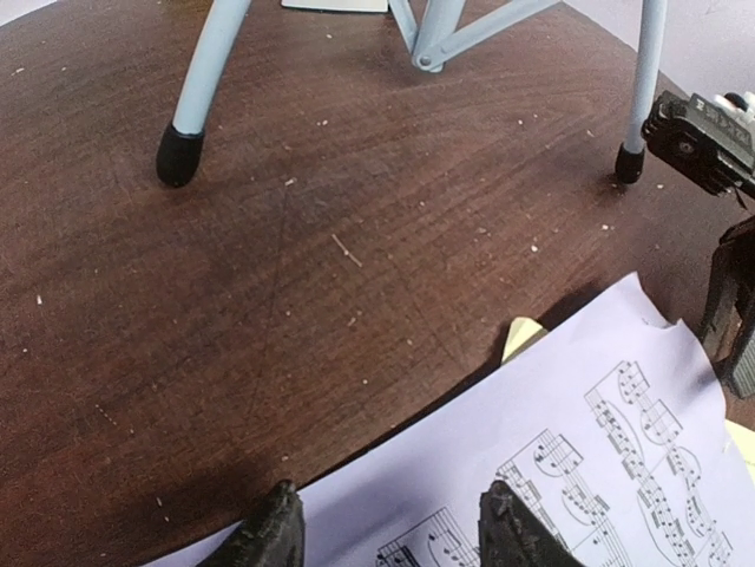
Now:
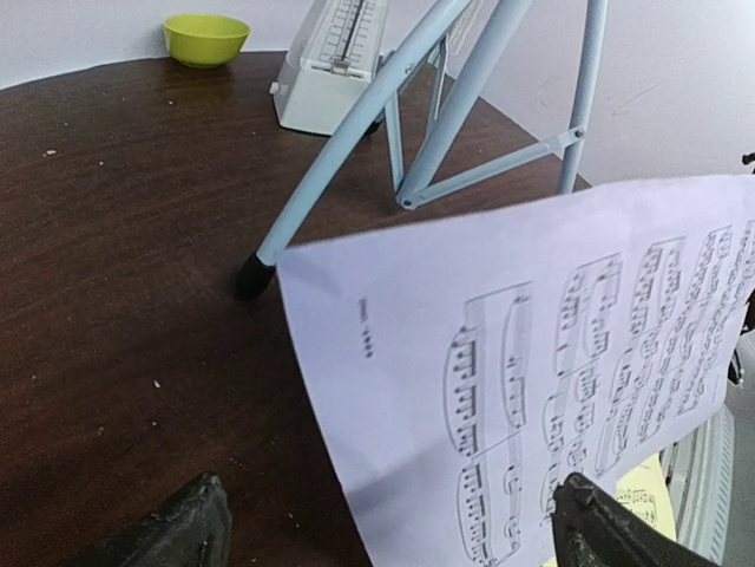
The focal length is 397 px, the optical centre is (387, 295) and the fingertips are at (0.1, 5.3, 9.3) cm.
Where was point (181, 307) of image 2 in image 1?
[91, 204]
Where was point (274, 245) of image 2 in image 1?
[191, 107]
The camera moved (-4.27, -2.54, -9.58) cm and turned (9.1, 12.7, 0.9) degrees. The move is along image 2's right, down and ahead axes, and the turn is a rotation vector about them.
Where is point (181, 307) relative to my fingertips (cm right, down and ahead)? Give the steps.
In image 1: (91, 204)
Lens distortion: too large to triangulate
Depth by eye ≈ 21.0 cm
Right of the camera ≈ -12.0 cm
Down from the camera ≈ 0.7 cm
Offset = (right, down, depth) - fingertips = (-12.0, 0.7, 21.0) - (0.1, 5.3, 9.3) = (-12.1, -4.6, 11.7) cm
Between the fingers? no
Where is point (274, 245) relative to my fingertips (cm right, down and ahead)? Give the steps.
In image 1: (191, 107)
Lens distortion: too large to triangulate
Depth by eye ≈ 21.5 cm
Right of the camera ≈ -6.3 cm
Down from the camera ≈ -2.8 cm
Offset = (right, down, depth) - fingertips = (-6.3, -2.8, 21.5) - (0.1, 5.3, 9.3) = (-6.4, -8.1, 12.2) cm
Between the fingers? no
